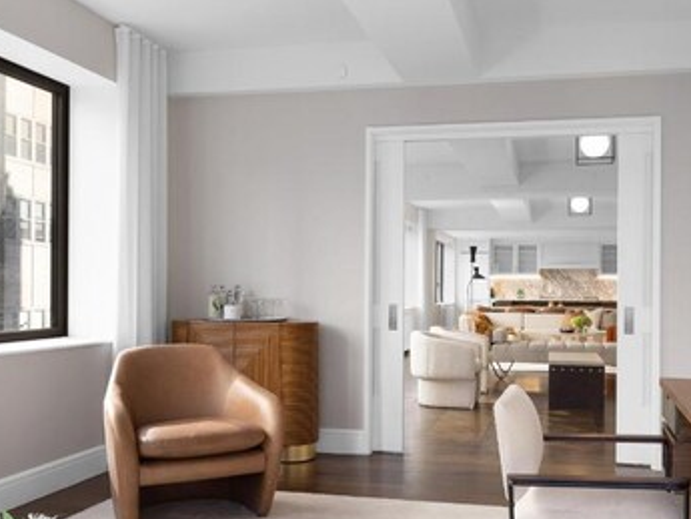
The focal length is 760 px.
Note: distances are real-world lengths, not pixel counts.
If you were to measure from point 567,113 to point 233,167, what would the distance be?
2.41 meters

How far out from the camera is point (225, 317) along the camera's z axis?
210 inches

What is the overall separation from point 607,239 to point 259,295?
1029 centimetres

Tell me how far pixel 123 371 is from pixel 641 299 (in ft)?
10.7

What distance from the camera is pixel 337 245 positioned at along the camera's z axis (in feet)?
17.9

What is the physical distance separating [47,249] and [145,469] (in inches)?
79.3

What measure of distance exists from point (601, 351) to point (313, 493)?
5.55 metres

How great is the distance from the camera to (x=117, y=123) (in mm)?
5106

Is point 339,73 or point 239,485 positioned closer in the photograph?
point 239,485

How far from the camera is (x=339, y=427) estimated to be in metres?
5.42

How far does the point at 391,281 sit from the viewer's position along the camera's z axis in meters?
5.50

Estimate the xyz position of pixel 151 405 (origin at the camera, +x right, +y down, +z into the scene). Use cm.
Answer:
(-105, 79, 416)

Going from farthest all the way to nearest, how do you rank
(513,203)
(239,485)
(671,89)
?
(513,203) > (671,89) > (239,485)

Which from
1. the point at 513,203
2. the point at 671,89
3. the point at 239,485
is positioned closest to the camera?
the point at 239,485

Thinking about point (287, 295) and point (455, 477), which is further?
point (287, 295)

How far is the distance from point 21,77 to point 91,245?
110 cm

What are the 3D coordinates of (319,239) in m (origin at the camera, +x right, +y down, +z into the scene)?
(-0.18, -0.14, 5.50)

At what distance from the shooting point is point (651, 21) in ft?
15.8

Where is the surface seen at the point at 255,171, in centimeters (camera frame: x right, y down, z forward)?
(-65, -64, 566)

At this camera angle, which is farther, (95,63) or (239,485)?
(95,63)

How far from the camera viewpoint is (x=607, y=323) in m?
12.3

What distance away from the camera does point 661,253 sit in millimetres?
4824

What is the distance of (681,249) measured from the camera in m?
4.79
